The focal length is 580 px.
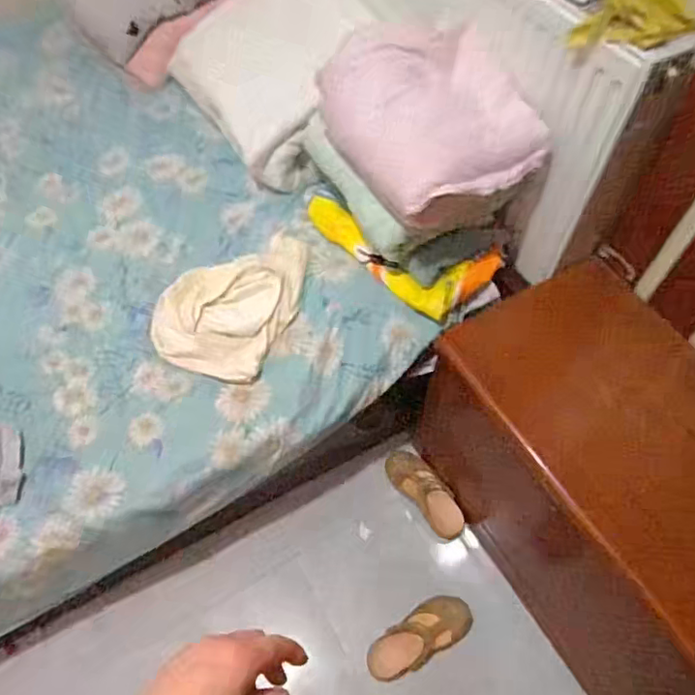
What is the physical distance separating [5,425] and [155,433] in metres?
0.26

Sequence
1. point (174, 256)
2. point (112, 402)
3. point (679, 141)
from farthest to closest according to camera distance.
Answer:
point (174, 256) → point (112, 402) → point (679, 141)

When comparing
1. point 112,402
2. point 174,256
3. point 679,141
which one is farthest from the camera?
point 174,256

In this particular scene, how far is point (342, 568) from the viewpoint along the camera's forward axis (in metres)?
1.35

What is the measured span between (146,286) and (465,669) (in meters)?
1.04

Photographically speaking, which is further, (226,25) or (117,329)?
(226,25)

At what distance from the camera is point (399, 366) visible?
1.13 meters

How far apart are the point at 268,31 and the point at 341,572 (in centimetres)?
124.5

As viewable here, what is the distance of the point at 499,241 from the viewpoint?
1.16 m

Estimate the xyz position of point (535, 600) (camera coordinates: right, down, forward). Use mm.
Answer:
(422, 567, 1305)

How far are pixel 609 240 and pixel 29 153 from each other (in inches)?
52.25

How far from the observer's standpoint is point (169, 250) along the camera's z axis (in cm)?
124.9

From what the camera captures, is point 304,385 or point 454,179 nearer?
point 454,179

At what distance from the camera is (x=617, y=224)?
108.7 cm

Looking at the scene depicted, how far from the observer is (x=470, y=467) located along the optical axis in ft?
4.55

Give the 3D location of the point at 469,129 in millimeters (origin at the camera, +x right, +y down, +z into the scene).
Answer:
(194, -346, 924)

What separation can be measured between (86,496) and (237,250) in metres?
0.57

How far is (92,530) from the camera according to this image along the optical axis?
1011 millimetres

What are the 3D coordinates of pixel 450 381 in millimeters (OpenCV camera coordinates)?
(247, 82, 1395)

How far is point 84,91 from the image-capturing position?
1465 millimetres

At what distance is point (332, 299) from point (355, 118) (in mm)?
335

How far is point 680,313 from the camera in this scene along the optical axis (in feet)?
3.48

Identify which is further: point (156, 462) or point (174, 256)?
point (174, 256)
